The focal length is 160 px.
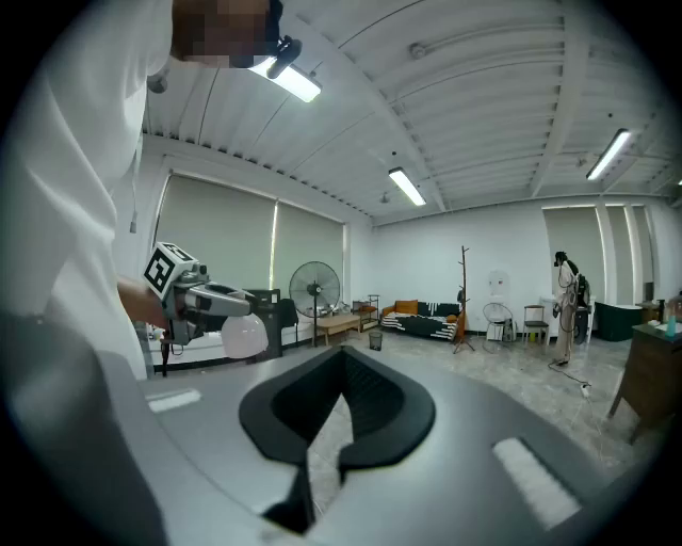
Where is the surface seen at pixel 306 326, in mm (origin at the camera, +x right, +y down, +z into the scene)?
(-675, 1042, 2745)

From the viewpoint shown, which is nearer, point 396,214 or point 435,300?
point 435,300

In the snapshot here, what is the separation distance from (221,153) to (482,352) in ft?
16.25

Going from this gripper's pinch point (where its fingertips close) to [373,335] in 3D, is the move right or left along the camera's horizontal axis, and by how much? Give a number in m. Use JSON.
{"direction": "right", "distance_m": 0.495}

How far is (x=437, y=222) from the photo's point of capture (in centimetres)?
336.6

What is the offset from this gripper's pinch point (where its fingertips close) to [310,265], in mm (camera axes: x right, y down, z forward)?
(-446, -105, 2045)

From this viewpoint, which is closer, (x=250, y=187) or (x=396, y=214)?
(x=250, y=187)

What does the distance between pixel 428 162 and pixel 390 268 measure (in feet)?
8.64

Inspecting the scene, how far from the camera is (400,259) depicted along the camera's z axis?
3.94 m

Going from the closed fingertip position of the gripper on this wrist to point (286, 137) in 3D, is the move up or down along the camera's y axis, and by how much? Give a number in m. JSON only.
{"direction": "up", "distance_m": 1.672}

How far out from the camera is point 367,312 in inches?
146.90

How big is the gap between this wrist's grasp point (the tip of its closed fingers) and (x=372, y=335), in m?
2.68

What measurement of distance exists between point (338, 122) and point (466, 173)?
215.9 centimetres

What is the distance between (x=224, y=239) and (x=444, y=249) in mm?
4203

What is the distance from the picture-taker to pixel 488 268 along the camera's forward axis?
259.3cm

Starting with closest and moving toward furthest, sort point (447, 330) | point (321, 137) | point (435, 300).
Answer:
1. point (321, 137)
2. point (447, 330)
3. point (435, 300)

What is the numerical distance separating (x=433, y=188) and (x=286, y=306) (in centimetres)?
321.4

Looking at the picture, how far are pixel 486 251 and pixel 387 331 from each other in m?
2.75

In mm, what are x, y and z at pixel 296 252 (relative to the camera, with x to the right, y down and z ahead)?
(-883, -311, 2924)

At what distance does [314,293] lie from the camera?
2.23 meters

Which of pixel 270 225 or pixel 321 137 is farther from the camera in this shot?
pixel 270 225

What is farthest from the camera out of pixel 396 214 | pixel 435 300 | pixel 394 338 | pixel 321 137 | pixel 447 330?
pixel 396 214

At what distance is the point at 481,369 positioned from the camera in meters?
1.50

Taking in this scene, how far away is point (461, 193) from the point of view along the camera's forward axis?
264.6 centimetres

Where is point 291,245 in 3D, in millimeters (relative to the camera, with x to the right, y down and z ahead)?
(-961, -421, 2839)

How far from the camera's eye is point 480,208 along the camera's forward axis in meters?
2.72

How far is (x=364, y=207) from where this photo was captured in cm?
370.9
